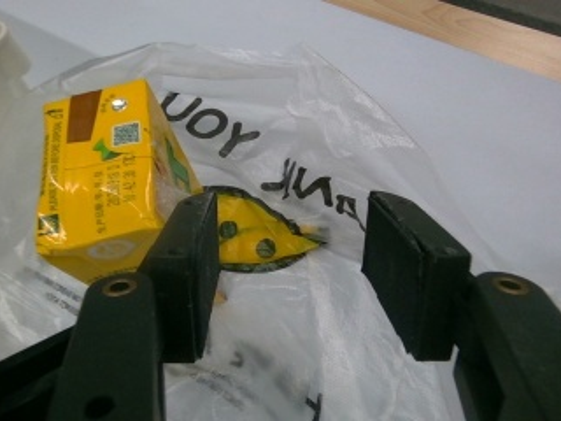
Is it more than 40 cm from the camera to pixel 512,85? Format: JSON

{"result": false}

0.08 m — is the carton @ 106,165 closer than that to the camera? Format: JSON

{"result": false}

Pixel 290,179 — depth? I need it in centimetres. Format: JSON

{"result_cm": 23.1}

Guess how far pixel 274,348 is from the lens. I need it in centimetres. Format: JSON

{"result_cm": 19.7}

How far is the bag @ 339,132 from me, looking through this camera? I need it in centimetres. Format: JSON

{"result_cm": 20.0}

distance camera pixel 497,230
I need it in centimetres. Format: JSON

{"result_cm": 21.9}

